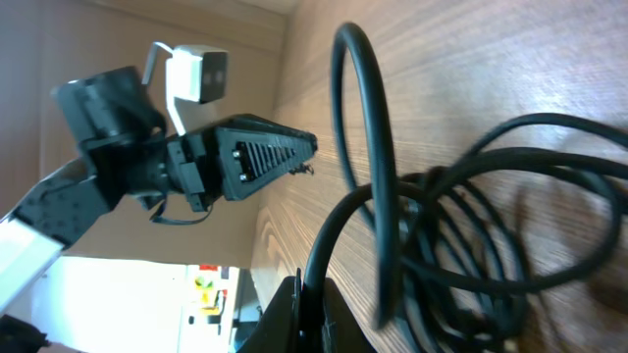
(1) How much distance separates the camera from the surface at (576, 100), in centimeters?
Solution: 16.2 cm
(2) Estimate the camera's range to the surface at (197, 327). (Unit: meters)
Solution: 2.423 m
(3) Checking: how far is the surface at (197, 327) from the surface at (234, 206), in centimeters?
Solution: 191.0 cm
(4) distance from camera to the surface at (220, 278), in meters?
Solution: 2.359 m
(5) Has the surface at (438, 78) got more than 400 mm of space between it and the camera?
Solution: no
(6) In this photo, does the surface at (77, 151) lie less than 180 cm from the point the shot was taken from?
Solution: yes
